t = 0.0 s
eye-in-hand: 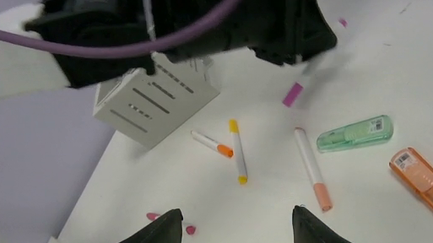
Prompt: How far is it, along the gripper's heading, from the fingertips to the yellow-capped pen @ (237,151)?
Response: ~24.9 centimeters

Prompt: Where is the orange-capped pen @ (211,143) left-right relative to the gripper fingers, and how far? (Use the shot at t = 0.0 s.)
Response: 5.2 centimeters to the left

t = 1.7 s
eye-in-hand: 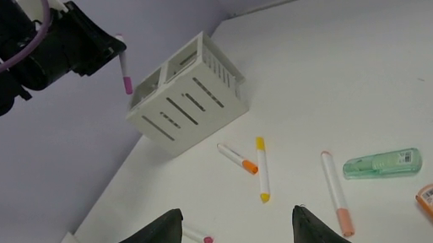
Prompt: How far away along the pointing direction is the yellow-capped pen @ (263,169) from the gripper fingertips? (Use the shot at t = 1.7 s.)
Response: ~23.4 centimeters

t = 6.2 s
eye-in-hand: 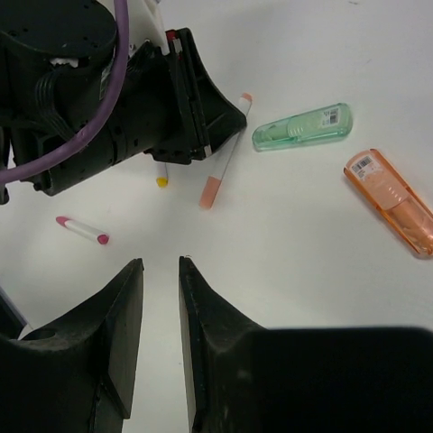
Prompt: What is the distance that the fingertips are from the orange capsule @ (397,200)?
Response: ~17.6 centimeters

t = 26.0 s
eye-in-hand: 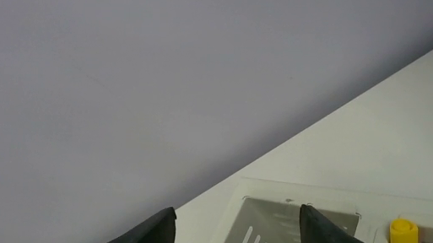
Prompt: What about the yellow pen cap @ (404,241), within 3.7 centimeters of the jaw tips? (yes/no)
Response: no

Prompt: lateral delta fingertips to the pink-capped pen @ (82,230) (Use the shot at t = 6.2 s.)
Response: 11.2 centimeters to the left

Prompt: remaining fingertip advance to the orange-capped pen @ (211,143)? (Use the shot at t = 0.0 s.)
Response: ~29.0 centimeters

